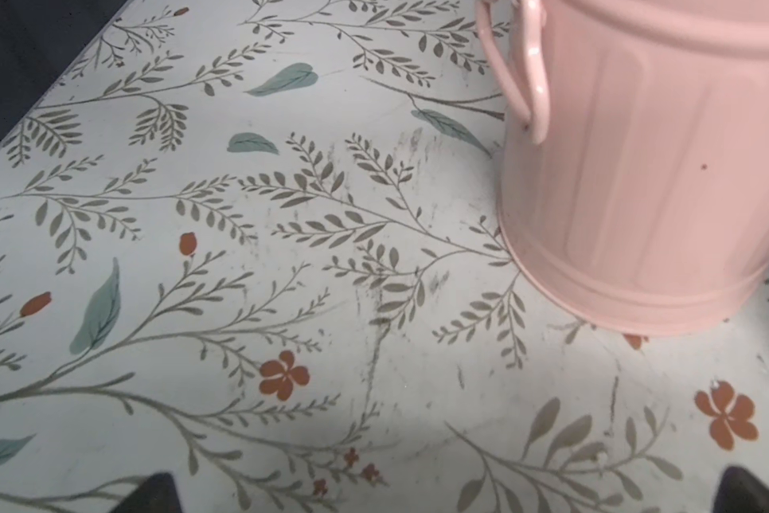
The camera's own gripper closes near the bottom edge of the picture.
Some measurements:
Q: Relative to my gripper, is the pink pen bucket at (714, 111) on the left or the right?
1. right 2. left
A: 1.
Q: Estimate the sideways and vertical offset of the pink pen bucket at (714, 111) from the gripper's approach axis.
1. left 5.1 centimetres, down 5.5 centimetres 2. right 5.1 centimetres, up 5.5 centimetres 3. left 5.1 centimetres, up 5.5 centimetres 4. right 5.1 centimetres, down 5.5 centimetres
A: 2.
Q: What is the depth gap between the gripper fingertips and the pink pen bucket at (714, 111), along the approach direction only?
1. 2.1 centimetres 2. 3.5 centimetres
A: 2.
